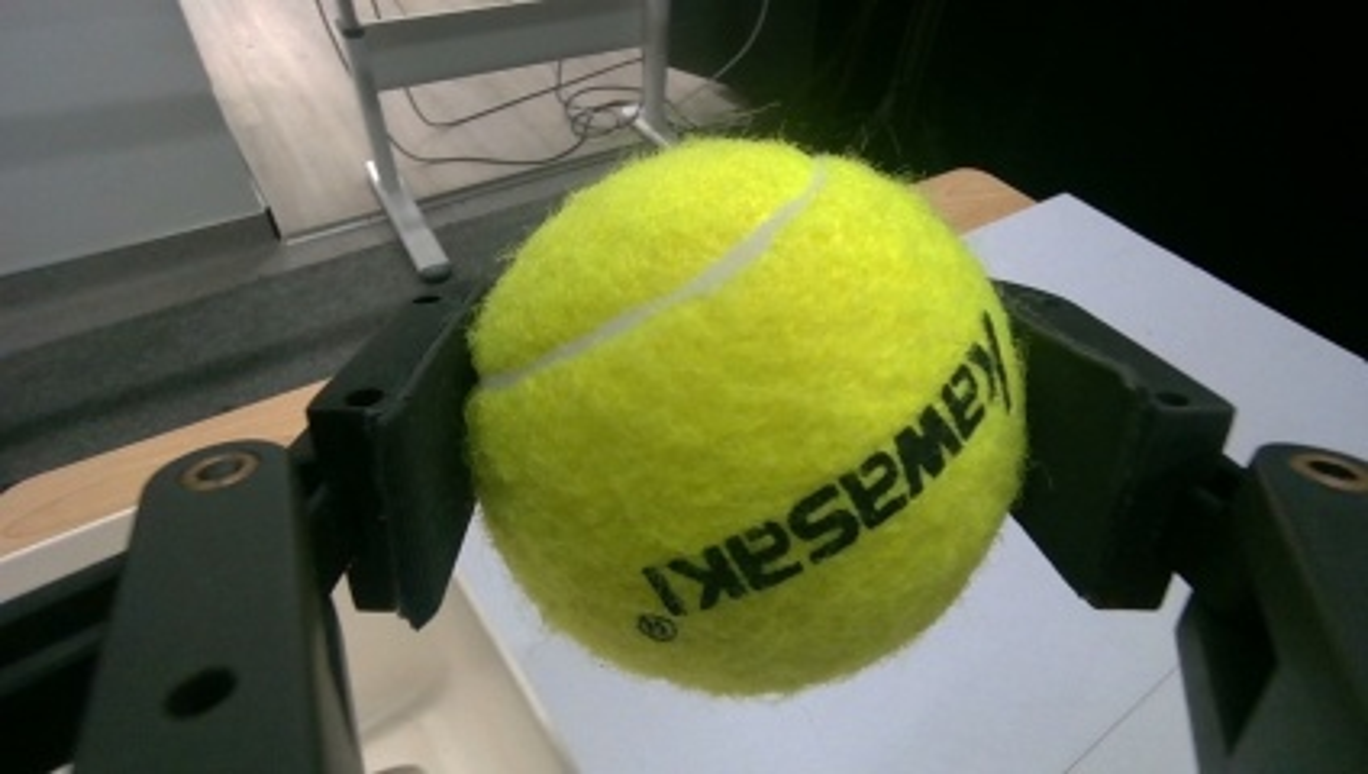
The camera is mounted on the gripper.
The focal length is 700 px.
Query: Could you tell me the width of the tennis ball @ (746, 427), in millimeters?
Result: 70
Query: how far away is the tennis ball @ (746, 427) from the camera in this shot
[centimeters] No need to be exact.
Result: 7
